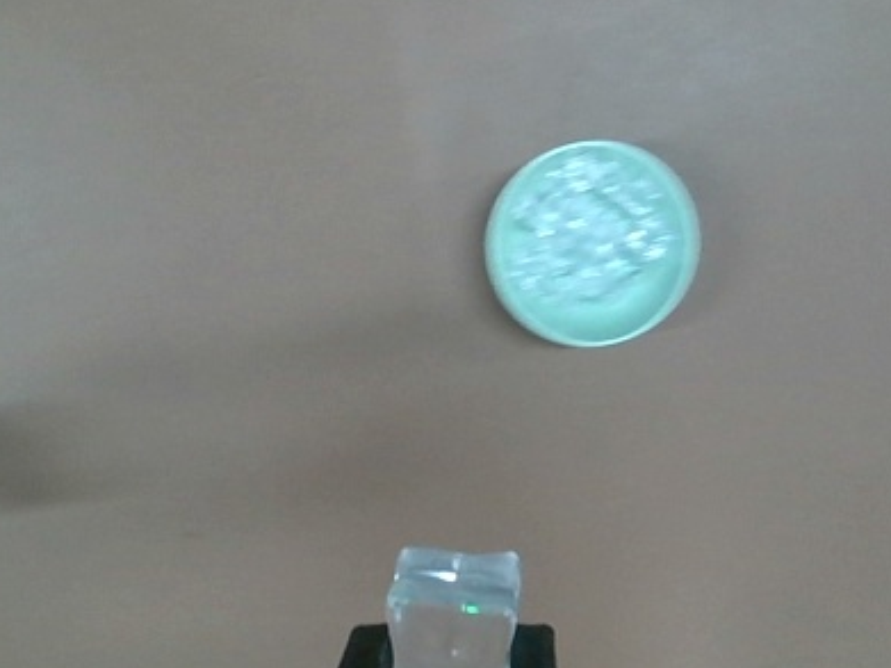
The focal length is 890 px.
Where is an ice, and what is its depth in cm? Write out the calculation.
Location: (450, 600)
Edge pixels: (390, 636), (511, 636)
Span in pixels = 511 - 390 = 121 px
Physical span ≈ 2.1 cm
Depth = focal length × physical span / span in pixels = 890 × 2.1 / 121 = 15.4 cm
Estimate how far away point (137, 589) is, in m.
0.688
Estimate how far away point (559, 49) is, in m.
0.605
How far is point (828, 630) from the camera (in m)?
0.691
